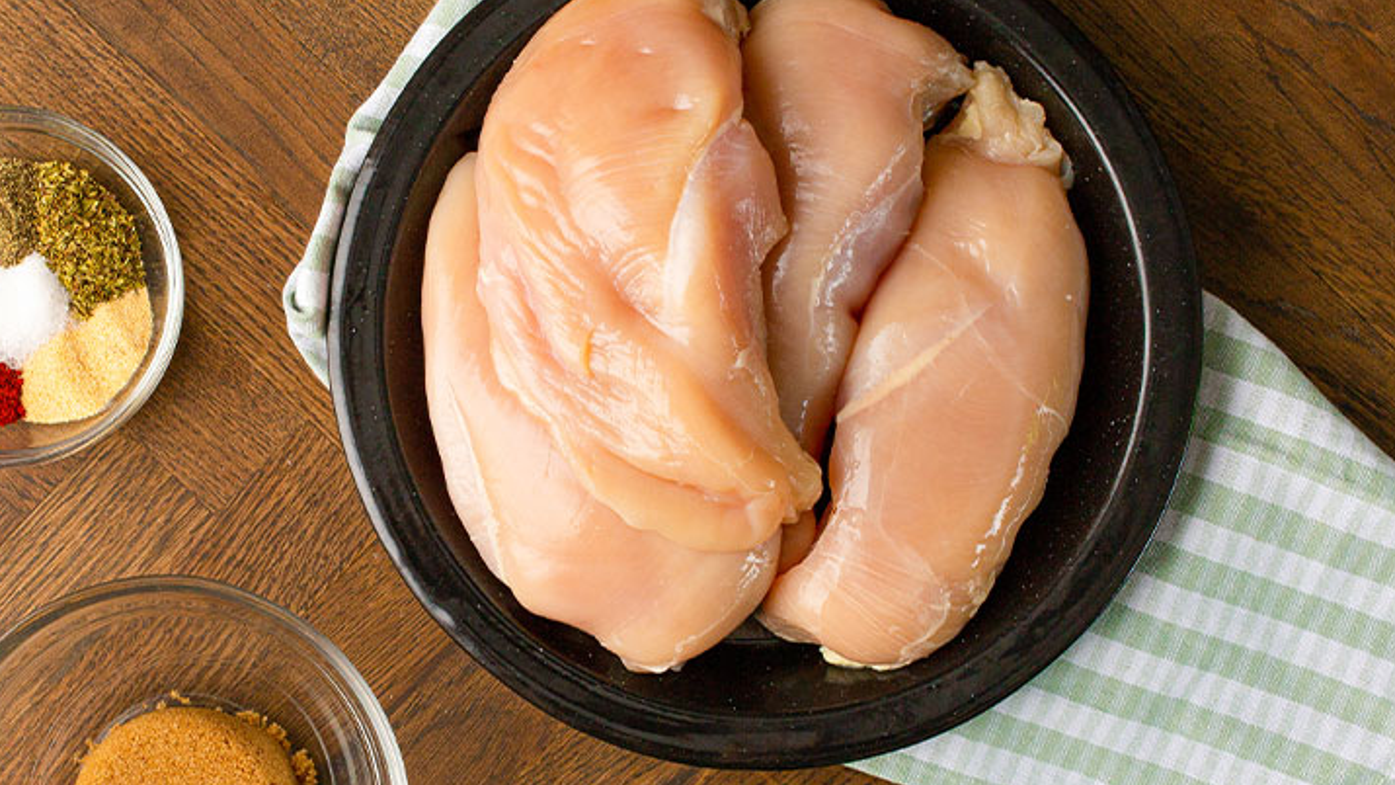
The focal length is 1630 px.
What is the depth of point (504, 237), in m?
0.432
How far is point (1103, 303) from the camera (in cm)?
47.1
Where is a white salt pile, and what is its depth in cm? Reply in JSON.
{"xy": [16, 309], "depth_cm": 50.5}
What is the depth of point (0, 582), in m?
0.522
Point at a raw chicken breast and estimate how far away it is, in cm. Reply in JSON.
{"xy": [949, 397], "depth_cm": 44.1}
